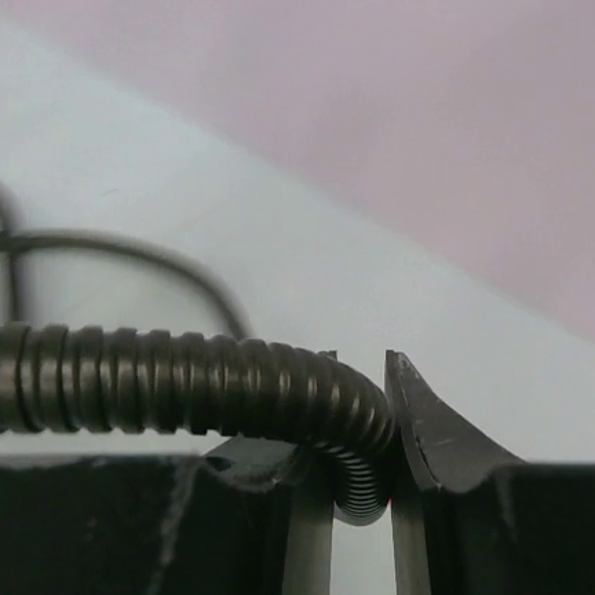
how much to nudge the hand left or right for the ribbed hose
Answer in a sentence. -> The lateral shift required before the jaws line up with the ribbed hose is 0.044 meters left.
